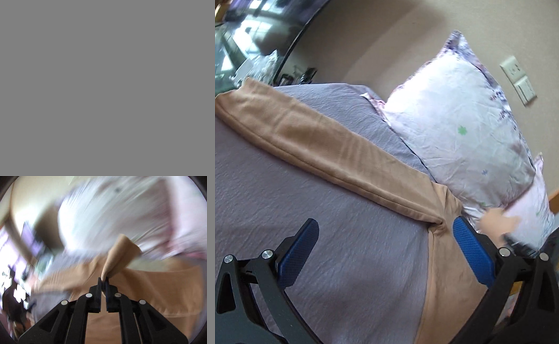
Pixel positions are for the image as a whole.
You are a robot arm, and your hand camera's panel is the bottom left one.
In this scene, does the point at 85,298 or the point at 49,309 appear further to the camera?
the point at 49,309

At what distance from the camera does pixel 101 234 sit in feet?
0.868

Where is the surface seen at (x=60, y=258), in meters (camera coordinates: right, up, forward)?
(-0.265, 0.014, 0.448)

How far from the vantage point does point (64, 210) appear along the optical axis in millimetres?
293

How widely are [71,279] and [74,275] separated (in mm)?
20

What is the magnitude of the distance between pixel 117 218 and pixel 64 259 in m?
0.348

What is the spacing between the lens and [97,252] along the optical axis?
0.332 meters

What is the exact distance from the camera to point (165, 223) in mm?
178

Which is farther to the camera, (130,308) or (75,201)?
(75,201)

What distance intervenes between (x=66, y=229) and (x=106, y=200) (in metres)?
0.236

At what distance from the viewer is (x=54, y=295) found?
25.4 centimetres

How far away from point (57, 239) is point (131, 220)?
0.725 m

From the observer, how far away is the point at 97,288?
0.298 feet

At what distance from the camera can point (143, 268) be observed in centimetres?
23.4

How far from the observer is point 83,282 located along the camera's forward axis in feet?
0.807

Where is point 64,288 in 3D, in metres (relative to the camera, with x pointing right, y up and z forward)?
(-0.138, -0.104, 0.254)

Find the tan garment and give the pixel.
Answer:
(118, 254)
